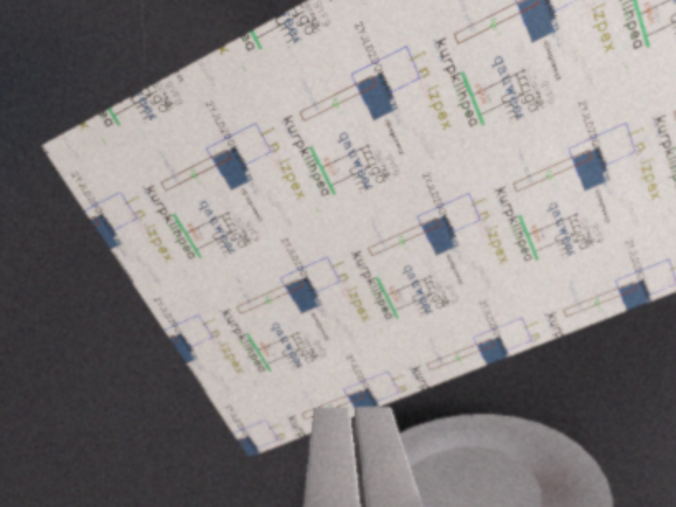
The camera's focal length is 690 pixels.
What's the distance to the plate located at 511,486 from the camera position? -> The distance between the lens and the plate located at 511,486 is 413 millimetres.
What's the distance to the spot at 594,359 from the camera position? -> The distance between the lens and the spot at 594,359 is 383 millimetres.
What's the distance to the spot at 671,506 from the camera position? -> The distance between the lens and the spot at 671,506 is 426 millimetres.
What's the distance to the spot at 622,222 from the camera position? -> The distance between the lens and the spot at 622,222 is 351 millimetres.
